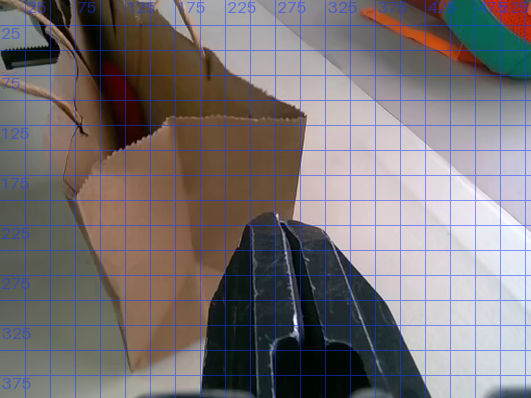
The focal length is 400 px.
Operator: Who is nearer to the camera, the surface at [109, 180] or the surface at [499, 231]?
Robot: surface at [109, 180]
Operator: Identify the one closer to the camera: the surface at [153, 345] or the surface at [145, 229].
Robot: surface at [145, 229]
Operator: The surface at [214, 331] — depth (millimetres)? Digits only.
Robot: 64
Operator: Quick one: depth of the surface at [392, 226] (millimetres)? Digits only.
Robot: 290
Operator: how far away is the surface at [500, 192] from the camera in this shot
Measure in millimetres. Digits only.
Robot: 306
